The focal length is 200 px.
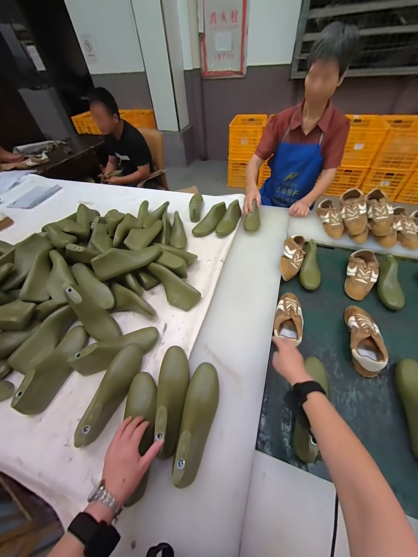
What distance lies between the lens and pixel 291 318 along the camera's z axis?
0.654 m

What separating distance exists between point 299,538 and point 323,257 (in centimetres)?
88.4

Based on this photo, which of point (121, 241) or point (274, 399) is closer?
point (274, 399)

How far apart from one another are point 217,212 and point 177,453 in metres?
0.930

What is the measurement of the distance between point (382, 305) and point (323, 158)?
823 millimetres

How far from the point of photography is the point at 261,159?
1.173 metres

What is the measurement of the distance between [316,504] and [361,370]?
13.60 inches

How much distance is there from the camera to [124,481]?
0.363m

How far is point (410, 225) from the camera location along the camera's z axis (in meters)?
0.889

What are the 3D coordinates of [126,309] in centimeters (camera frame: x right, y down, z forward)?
(-30.5, 11.3, 74.7)

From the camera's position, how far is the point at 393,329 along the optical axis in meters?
0.688

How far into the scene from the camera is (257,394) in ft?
1.781

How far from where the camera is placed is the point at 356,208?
2.996ft

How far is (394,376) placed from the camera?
0.584m

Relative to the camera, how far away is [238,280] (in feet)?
2.671

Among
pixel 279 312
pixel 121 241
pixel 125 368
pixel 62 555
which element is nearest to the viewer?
pixel 62 555

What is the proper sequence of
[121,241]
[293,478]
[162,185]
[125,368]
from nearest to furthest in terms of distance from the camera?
[293,478], [125,368], [121,241], [162,185]

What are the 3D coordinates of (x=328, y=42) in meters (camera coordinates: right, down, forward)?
(0.473, -0.936, 0.804)

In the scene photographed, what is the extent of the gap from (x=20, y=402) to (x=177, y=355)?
40.3 cm

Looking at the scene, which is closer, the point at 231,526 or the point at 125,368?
the point at 231,526

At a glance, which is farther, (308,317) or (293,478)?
(308,317)

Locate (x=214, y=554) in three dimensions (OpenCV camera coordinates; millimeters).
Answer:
(11, 511, 375)

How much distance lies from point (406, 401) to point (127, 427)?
69.0 centimetres
